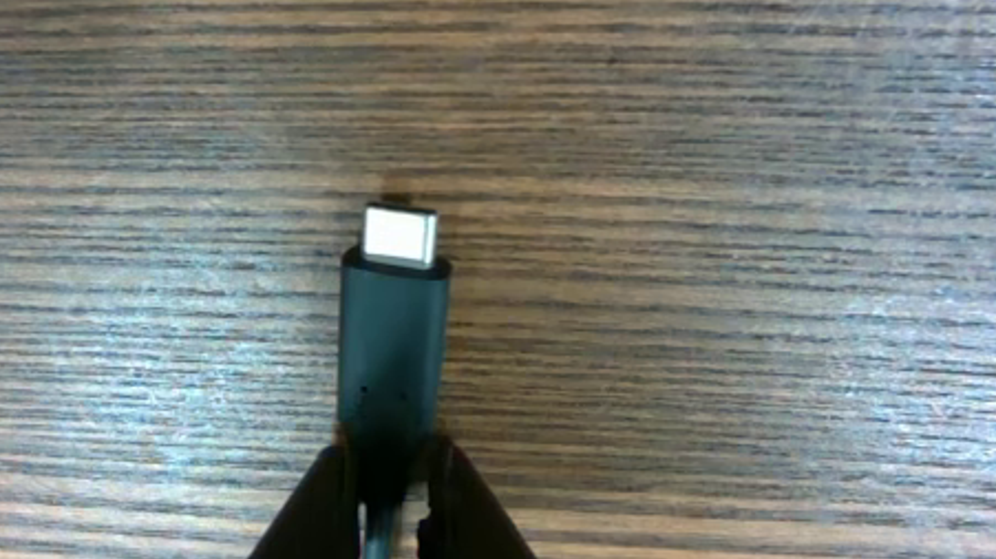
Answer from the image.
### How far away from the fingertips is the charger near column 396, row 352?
2.1 cm

